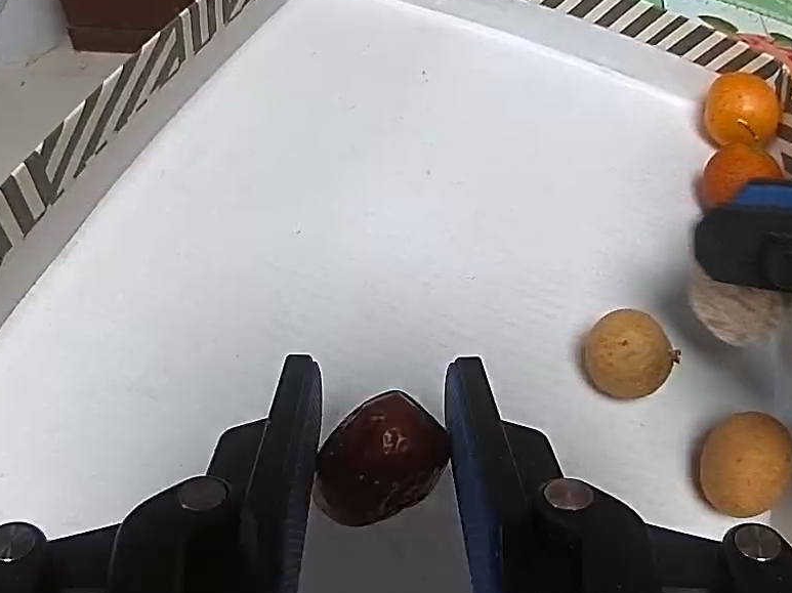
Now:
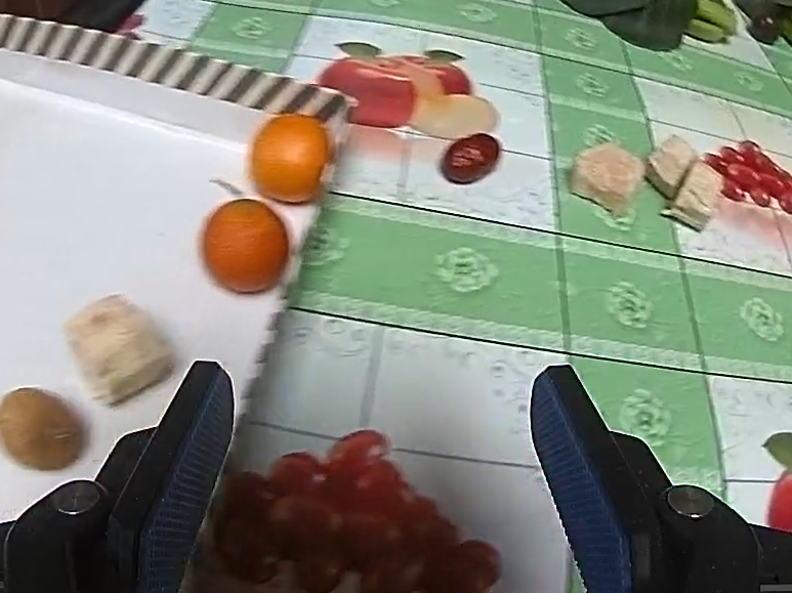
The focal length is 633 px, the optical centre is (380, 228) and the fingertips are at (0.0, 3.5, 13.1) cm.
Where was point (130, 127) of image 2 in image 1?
[567, 67]
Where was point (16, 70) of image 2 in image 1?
out of view
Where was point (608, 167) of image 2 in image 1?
out of view
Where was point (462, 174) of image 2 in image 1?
out of view
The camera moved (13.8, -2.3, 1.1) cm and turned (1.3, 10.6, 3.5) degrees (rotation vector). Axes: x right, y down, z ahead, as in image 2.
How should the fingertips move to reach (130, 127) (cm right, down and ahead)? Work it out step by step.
Match in image 1: (567, 67)
Lens distortion: too large to triangulate
Estimated depth ≈ 26.0 cm
Right of the camera ≈ -10.9 cm
Down from the camera ≈ -4.4 cm
Offset = (right, down, depth) − fingertips = (-10.9, -4.4, 26.0) − (0.0, 3.5, 13.1) = (-10.9, -7.9, 12.9) cm
Is that point where the fingertips would close? no
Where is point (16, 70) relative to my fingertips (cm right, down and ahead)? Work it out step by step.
Match in image 1: out of view, so can't triangulate
Estimated depth ≈ 26.1 cm
Right of the camera ≈ -17.4 cm
Down from the camera ≈ -7.6 cm
Offset = (right, down, depth) − fingertips = (-17.4, -7.6, 26.1) − (0.0, 3.5, 13.1) = (-17.4, -11.1, 13.0) cm
Is that point where the fingertips would close? no
